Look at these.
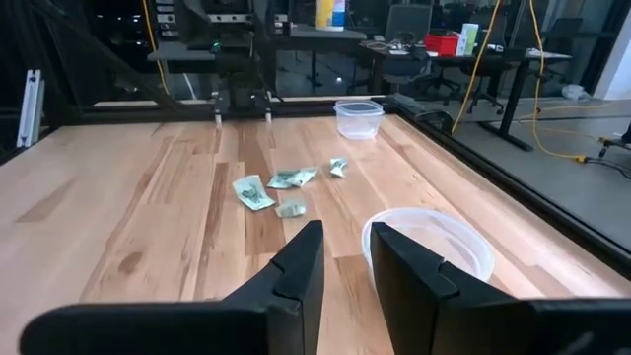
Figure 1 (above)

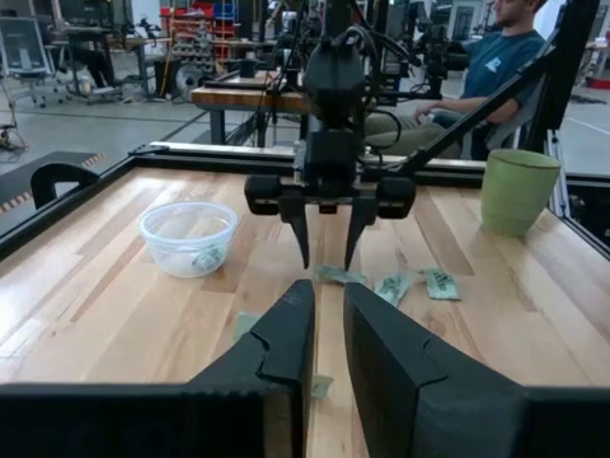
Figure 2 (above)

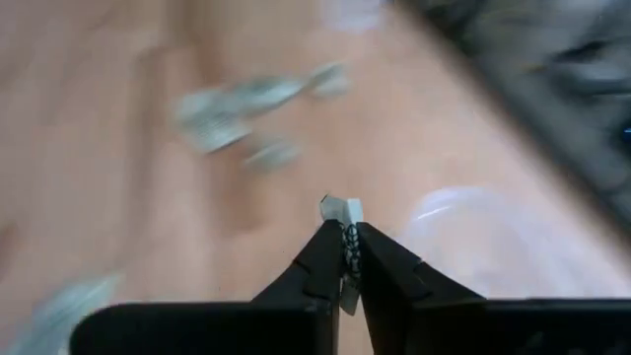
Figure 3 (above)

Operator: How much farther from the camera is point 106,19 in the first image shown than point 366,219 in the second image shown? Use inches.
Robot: 104.2 in
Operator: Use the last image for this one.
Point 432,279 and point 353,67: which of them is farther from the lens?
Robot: Point 353,67
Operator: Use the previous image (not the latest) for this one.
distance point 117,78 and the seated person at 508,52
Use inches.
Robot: 176.8 in
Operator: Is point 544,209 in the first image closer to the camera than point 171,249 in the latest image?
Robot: No
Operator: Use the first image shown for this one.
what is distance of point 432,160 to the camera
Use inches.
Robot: 22.6 in
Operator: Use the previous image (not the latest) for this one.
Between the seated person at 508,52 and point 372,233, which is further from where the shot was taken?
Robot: The seated person at 508,52
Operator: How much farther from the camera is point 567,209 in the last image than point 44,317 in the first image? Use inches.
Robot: 11.7 in
